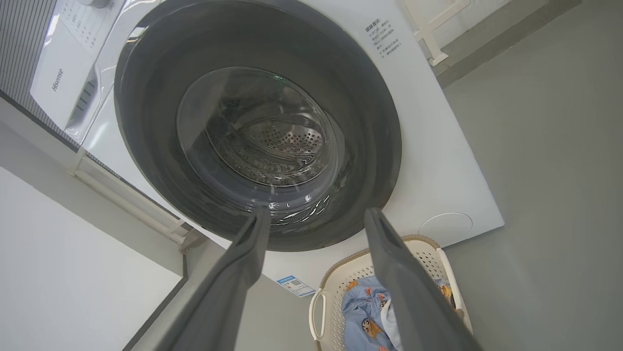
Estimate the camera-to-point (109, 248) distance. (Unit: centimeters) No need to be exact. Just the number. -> 148
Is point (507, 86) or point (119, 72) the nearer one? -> point (119, 72)
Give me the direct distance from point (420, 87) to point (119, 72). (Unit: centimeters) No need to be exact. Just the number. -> 44
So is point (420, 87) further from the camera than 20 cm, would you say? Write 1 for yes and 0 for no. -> 1
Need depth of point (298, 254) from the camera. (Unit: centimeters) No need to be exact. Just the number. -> 63
